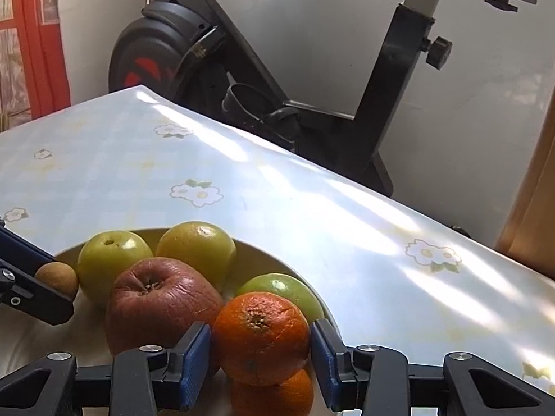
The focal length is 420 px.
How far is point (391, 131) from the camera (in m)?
1.01
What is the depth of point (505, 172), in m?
0.87
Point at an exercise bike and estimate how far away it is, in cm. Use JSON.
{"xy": [184, 50], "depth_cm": 88.8}
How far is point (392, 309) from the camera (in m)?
0.26
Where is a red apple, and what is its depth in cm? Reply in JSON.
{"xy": [159, 296], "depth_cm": 17.7}
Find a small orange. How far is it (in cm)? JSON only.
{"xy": [268, 410], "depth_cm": 17.3}
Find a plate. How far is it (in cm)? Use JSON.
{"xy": [13, 339], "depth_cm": 20.8}
